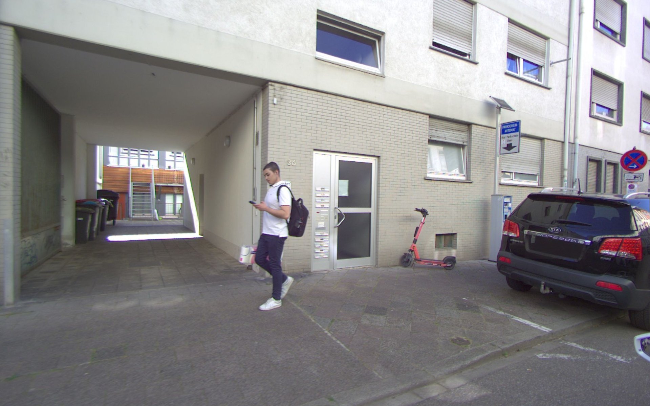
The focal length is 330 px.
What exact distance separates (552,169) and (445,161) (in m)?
3.60

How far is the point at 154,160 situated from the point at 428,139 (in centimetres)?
2227

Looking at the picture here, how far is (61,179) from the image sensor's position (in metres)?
8.09

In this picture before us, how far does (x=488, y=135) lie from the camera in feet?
28.1

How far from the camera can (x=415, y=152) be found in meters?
7.33

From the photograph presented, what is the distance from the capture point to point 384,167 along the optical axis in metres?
6.84

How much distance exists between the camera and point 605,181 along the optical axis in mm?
12245

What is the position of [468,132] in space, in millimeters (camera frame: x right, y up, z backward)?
(3463, 1716, -8184)

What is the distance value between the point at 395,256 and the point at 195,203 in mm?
7616

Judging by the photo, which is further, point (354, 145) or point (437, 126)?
point (437, 126)

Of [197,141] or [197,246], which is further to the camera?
[197,141]

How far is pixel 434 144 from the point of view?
26.8 feet

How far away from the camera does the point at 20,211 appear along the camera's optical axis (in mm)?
5277

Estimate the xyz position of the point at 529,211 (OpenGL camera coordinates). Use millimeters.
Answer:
(2912, -88, -4793)

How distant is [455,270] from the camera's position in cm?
663

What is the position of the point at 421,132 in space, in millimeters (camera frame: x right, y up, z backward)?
(2069, 1545, -7336)

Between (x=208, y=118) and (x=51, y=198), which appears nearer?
(x=51, y=198)

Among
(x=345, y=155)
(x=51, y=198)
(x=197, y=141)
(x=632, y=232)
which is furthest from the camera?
(x=197, y=141)

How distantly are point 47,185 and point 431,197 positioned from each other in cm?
807

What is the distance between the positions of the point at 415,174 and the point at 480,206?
243cm

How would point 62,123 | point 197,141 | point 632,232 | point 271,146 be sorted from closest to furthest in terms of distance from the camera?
point 632,232, point 271,146, point 62,123, point 197,141

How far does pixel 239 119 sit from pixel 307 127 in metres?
1.74

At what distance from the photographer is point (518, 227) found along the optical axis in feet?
15.9
